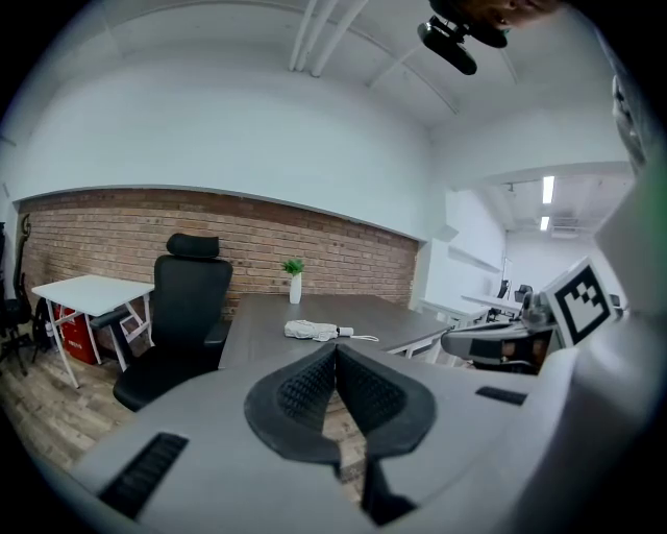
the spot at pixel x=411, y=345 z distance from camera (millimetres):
667
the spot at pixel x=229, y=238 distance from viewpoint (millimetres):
991
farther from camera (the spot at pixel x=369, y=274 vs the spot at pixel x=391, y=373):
spot at pixel x=369, y=274
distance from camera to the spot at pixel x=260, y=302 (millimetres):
905
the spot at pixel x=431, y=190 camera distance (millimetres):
1683
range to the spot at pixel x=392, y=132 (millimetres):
1398
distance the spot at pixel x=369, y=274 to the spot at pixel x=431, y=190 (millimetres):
1377
